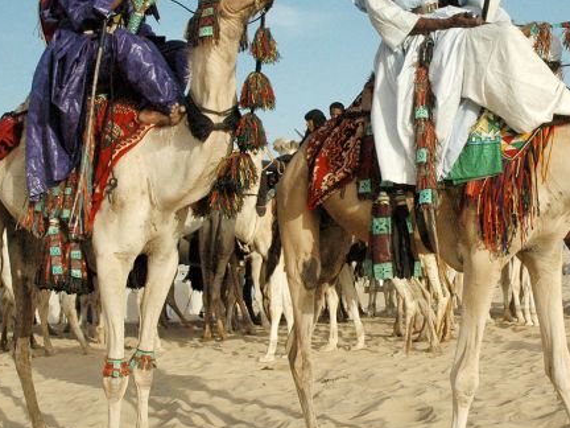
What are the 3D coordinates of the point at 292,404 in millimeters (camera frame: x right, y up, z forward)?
(68, -1712, 8489)

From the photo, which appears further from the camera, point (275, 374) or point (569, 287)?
point (569, 287)

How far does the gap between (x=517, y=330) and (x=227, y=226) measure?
465 cm

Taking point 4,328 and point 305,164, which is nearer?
point 305,164

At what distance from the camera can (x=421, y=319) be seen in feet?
41.8

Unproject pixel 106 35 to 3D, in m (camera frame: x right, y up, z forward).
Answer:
(-1.19, 1.19, 6.28)

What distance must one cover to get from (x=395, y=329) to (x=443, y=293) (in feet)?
5.96

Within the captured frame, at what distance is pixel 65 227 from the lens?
250 inches

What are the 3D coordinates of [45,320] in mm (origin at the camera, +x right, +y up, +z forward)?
(-3428, -1520, 13728)

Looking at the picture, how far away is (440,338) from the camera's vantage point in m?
12.5

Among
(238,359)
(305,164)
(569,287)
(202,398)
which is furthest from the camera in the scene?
(569,287)

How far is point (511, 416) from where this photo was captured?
6.94m

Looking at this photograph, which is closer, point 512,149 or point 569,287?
point 512,149

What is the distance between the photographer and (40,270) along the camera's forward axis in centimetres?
649

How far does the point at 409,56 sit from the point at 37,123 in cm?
263

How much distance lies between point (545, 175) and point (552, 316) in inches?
34.6

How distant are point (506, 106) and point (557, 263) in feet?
3.46

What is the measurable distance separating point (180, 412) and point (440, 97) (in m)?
4.44

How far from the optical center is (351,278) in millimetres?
15013

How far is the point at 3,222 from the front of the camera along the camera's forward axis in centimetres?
732

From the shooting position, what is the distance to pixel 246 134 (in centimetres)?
587

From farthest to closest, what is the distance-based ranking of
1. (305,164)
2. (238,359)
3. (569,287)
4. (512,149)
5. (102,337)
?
1. (569,287)
2. (102,337)
3. (238,359)
4. (305,164)
5. (512,149)

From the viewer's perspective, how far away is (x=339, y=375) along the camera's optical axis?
33.2ft
